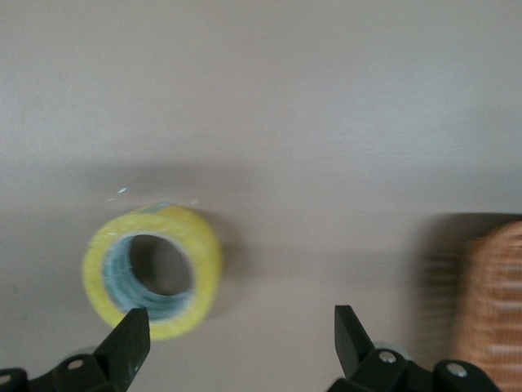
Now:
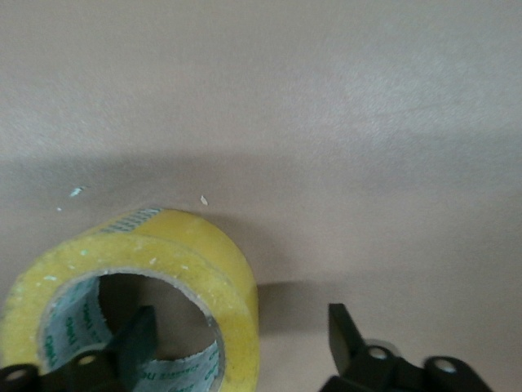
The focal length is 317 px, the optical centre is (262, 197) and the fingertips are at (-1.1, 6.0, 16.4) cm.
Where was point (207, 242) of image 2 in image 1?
[195, 223]
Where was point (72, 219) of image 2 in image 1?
[118, 205]
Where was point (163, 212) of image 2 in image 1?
[172, 205]
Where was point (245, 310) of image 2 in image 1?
[210, 259]
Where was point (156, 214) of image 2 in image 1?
[168, 206]
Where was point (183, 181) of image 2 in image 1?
[185, 188]
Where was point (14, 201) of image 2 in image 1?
[87, 192]
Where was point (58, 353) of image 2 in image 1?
[110, 275]
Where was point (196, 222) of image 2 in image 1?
[190, 213]
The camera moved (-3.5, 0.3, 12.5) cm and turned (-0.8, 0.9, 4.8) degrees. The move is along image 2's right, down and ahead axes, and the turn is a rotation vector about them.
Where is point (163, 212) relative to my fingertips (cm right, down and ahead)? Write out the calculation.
Same point in image 1: (172, 205)
Lens distortion: small
Without the rotation = (172, 205) rotated by (0.8, -0.9, -4.8) degrees = (167, 208)
Disparity in x = 167 − 163 = 4 px, too small to triangulate
Depth ≈ 16.1 cm
Right of the camera = (x − centre x) × depth / focal length = (163 − 262) × 16.1 / 317 = -5.0 cm
Down from the camera = (y − centre y) × depth / focal length = (212 − 197) × 16.1 / 317 = 0.8 cm
Offset = (right, down, depth) − fingertips = (-5.0, 0.8, 16.1) − (-1.1, 6.0, 16.4) = (-3.9, -5.2, -0.3) cm
Would the fingertips close on that exact spot? no
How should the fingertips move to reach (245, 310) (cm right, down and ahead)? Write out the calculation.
Same point in image 1: (210, 259)
Lens distortion: small
Without the rotation = (210, 259) rotated by (0.8, -0.9, -4.8) degrees = (210, 259)
Disparity in y = 259 − 310 = -51 px
Pixels from centre = 259 − 197 = 62 px
Depth = (focal length × move down − pixels from centre × move ahead) / disparity = (317 × 0.3 − 62 × 12.5) / (-51) = (95.1 − 775) / (-51) = -679.9 / (-51) = 13.3 cm
Right of the camera = (x − centre x) × depth / focal length = (245 − 262) × 13.3 / 317 = -0.7 cm
Down from the camera = (y − centre y) × depth / focal length = (310 − 197) × 13.3 / 317 = 4.7 cm
Offset = (right, down, depth) − fingertips = (-0.7, 4.7, 13.3) − (-1.1, 6.0, 16.4) = (0.4, -1.3, -3.1) cm
Would the fingertips close on that exact spot? maybe
